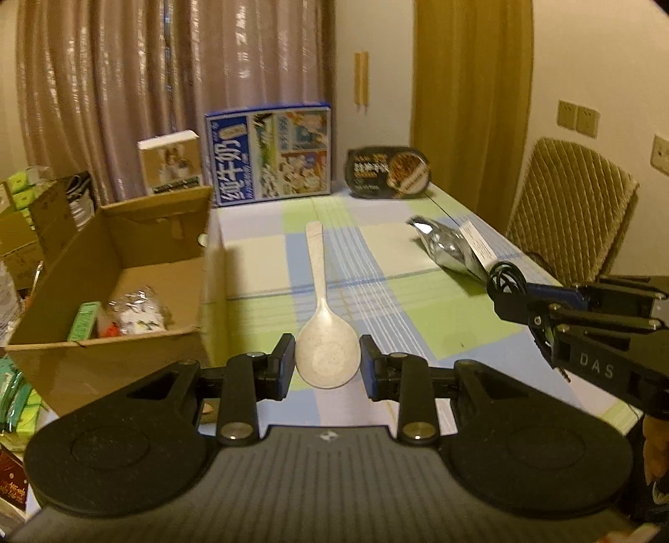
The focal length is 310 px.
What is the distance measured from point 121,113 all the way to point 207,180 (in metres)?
1.12

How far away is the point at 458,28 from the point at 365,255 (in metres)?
0.77

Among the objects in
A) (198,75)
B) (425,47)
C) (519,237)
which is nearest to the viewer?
(425,47)

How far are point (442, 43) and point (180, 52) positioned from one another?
1.20 meters

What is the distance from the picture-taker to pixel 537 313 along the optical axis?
139 mm

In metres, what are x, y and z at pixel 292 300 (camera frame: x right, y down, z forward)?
(-0.050, 0.050, 0.435)

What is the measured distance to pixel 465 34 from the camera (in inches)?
26.67

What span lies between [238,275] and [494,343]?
1.279 ft

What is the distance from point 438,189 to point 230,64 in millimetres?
1218

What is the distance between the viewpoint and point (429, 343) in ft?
1.19

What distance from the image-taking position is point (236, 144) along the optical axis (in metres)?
0.63

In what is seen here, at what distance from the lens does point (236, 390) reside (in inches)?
3.06

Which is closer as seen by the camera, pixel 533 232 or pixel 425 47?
pixel 425 47

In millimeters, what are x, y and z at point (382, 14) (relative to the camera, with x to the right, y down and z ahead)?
(181, -839, 783)

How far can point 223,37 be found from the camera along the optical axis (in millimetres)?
1192

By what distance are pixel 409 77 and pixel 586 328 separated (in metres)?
0.89

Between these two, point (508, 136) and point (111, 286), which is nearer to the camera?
point (111, 286)

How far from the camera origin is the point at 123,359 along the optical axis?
0.639 ft

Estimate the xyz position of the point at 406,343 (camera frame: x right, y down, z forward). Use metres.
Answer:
(0.094, 0.095, 0.364)

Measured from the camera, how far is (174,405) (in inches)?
2.58

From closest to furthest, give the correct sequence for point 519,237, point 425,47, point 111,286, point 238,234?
point 111,286
point 238,234
point 425,47
point 519,237

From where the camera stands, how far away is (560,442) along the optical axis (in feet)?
0.15

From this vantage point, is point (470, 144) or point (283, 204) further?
point (470, 144)
